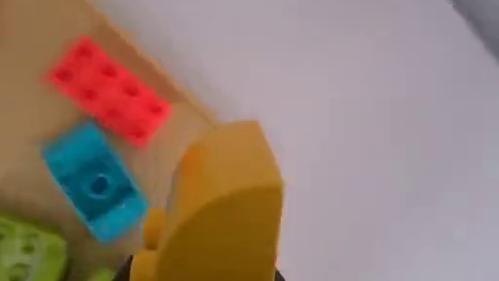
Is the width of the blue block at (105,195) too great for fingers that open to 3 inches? No.
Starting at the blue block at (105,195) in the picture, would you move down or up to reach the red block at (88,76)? Up.
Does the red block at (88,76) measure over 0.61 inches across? Yes.
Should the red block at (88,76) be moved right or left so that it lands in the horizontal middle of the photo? Right.
